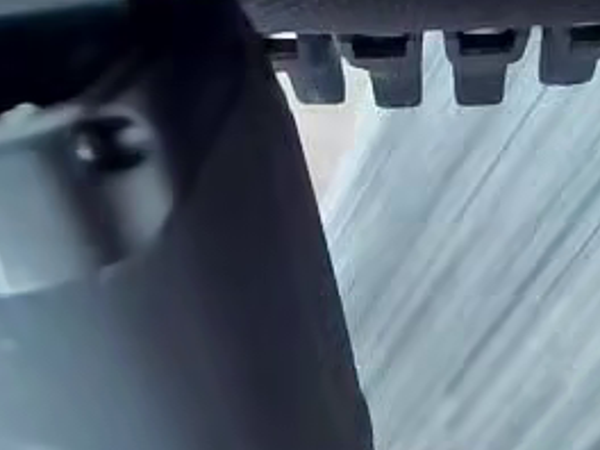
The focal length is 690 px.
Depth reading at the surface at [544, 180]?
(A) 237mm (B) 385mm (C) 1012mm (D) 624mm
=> D
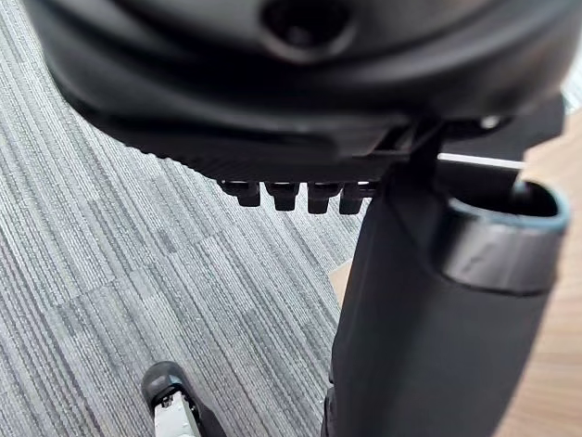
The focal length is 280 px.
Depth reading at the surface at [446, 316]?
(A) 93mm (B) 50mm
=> B
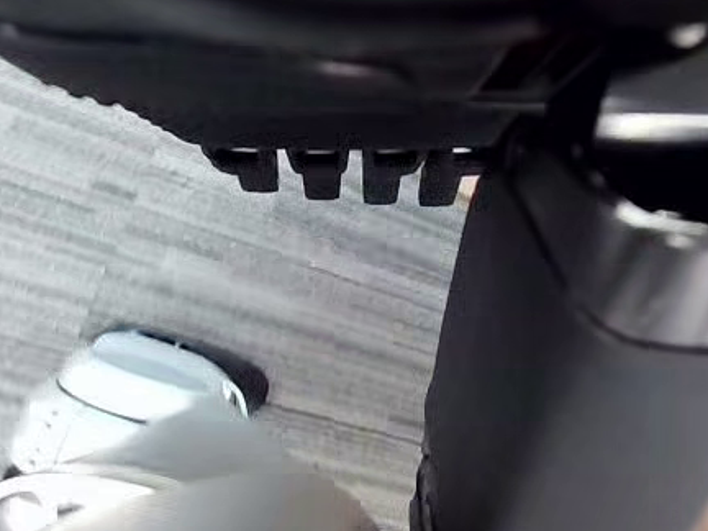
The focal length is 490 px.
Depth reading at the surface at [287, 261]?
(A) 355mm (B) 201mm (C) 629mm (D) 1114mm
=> C
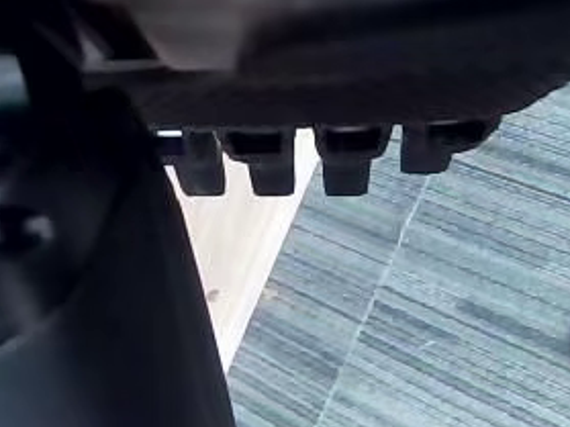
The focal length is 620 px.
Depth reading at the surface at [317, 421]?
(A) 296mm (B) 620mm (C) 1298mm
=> B
